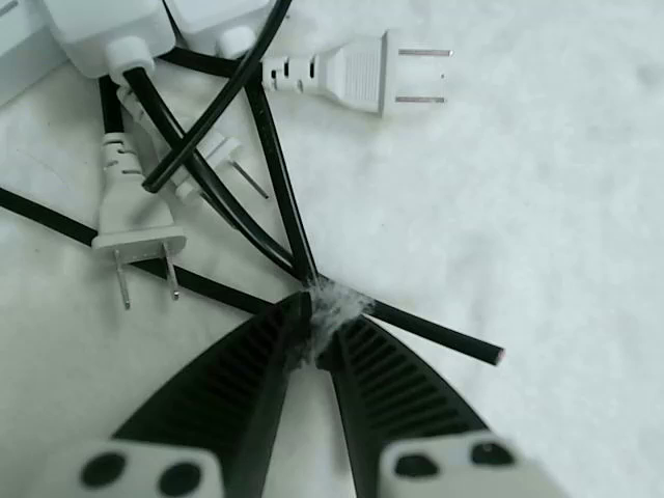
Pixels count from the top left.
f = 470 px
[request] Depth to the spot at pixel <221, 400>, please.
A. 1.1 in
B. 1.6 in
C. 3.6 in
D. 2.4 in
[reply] C.
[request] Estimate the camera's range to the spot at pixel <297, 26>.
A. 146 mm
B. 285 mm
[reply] A.
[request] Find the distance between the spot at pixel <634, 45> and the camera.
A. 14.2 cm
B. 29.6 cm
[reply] A.
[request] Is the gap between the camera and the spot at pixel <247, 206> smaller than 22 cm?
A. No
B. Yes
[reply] B.
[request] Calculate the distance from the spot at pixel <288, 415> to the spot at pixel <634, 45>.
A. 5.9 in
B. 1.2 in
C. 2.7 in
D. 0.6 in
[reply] A.
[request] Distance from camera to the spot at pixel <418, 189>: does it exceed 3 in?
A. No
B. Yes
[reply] B.
